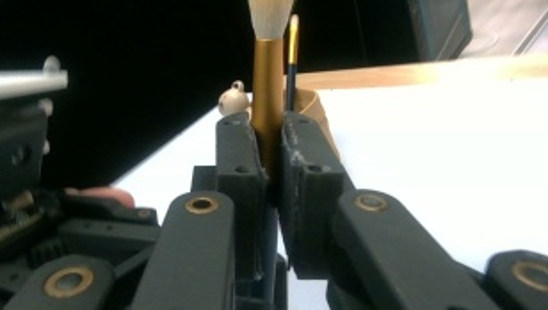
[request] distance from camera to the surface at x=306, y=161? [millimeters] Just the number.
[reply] 90
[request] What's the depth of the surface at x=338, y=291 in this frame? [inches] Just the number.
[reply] 3.2
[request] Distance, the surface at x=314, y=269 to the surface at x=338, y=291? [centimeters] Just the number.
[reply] 1.1
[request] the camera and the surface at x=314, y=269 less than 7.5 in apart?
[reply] yep
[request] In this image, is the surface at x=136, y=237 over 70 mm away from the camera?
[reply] yep
